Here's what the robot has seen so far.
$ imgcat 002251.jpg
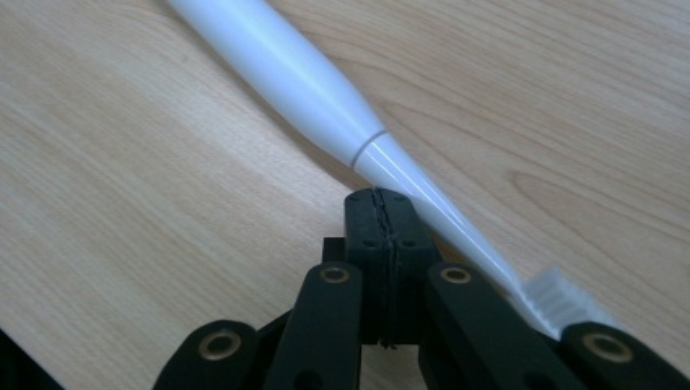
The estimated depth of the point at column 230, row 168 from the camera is 12.5 centimetres.
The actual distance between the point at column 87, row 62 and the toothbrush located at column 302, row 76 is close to 10.1 centimetres.
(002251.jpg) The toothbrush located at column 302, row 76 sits 10.3 centimetres from the camera.
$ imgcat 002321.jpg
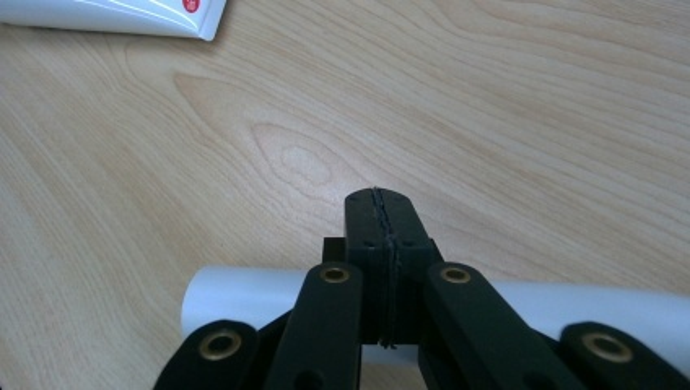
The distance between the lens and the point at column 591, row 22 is 14.9 centimetres.
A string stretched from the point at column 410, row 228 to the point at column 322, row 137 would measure 7.3 centimetres.
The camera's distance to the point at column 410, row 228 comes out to 8.4 centimetres.
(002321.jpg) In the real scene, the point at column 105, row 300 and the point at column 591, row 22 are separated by 22.6 centimetres, point to point.
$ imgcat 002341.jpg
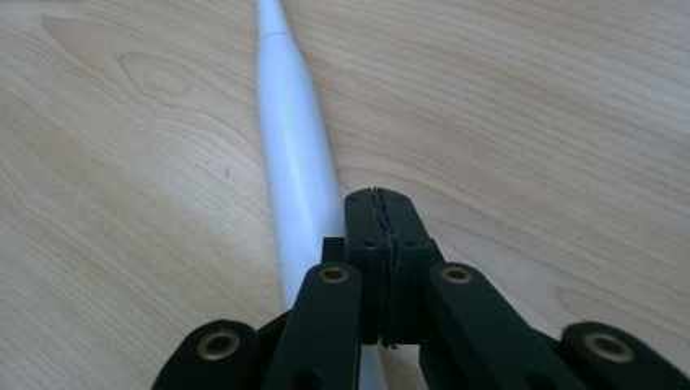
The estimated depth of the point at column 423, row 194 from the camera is 13.6 centimetres.
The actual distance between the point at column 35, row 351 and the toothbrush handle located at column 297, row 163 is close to 11.3 centimetres.
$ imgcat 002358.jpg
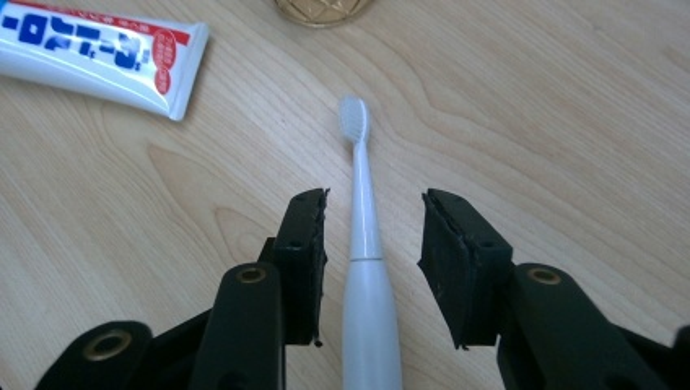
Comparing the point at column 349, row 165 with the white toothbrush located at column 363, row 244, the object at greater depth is the point at column 349, row 165.
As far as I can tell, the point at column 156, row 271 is 17.8 centimetres from the camera.
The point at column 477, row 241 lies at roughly 7.5 centimetres from the camera.
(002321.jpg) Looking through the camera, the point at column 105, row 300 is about 13.1 centimetres away.
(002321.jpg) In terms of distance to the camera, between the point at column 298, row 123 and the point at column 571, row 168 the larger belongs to the point at column 298, row 123.
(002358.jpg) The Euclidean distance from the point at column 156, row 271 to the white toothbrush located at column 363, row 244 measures 10.7 centimetres.
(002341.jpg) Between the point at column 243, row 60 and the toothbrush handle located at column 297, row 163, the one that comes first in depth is the toothbrush handle located at column 297, row 163.
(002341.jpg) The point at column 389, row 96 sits 15.4 centimetres from the camera.
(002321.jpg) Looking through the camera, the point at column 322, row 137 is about 14.6 centimetres away.
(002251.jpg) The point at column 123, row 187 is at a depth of 12.5 centimetres.
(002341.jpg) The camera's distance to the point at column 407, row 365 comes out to 9.9 centimetres.
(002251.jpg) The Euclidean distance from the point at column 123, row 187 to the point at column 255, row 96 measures 5.8 centimetres.
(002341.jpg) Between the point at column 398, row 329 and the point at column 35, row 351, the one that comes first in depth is the point at column 398, row 329.
